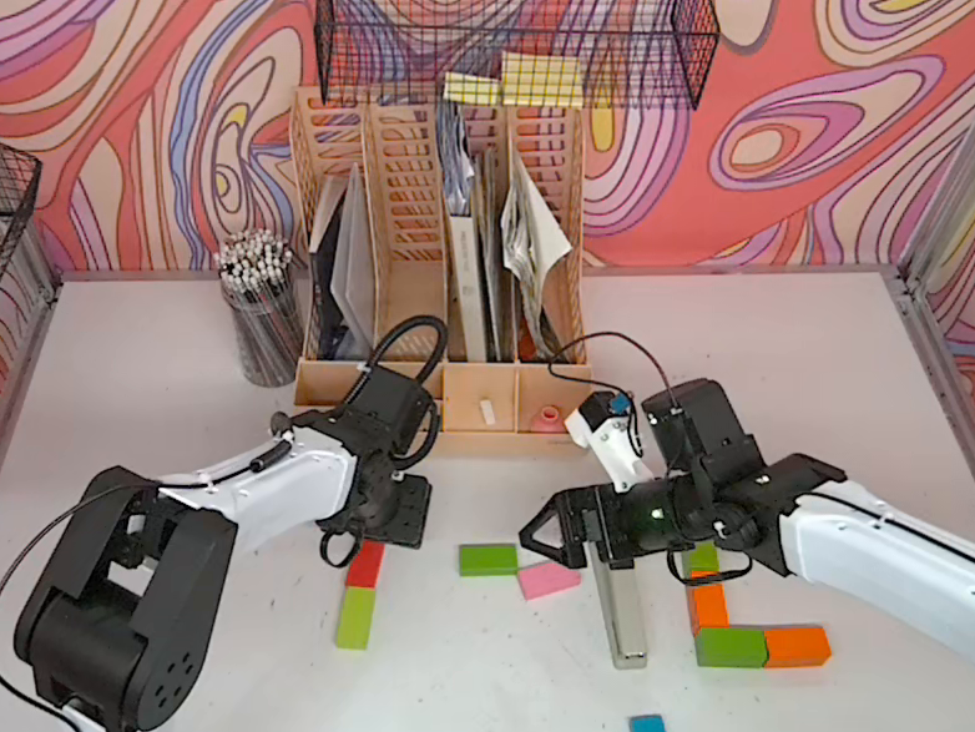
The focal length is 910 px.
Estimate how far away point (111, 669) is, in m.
0.500
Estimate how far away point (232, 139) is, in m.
1.115
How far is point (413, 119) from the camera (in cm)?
109.2
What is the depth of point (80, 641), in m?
0.514
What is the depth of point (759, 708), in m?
0.873
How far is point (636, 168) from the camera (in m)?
1.158
